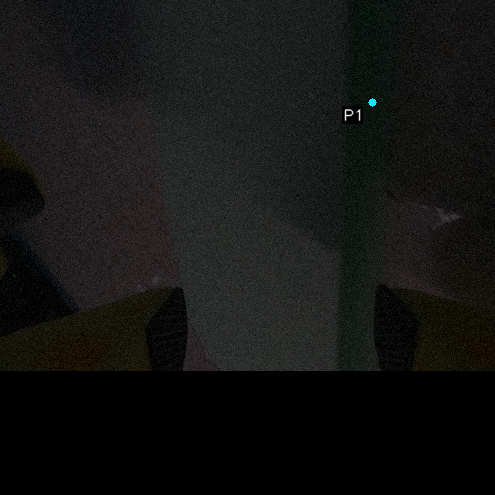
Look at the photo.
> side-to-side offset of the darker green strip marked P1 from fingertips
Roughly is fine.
2 cm right
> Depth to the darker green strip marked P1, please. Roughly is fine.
Around 9 cm
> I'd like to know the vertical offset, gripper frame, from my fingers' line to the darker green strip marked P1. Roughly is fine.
4 cm up
